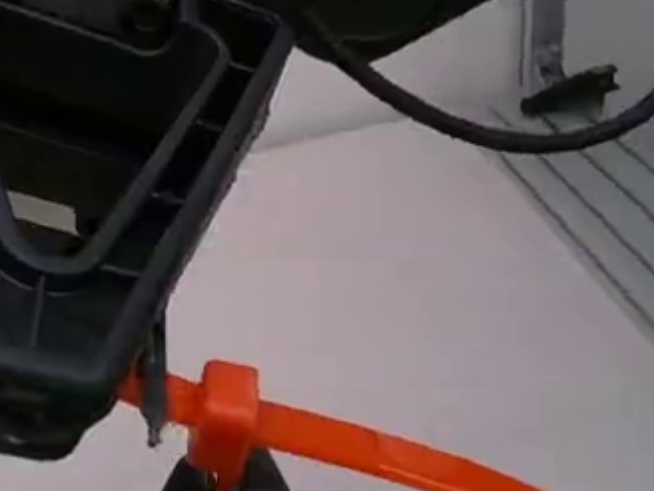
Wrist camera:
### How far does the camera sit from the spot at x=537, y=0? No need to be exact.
about 90 cm

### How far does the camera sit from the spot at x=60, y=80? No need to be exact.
about 11 cm

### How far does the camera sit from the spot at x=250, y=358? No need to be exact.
about 68 cm

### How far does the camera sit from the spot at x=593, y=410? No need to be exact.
about 61 cm

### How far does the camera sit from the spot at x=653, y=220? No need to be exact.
about 73 cm

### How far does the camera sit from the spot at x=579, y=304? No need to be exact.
about 70 cm

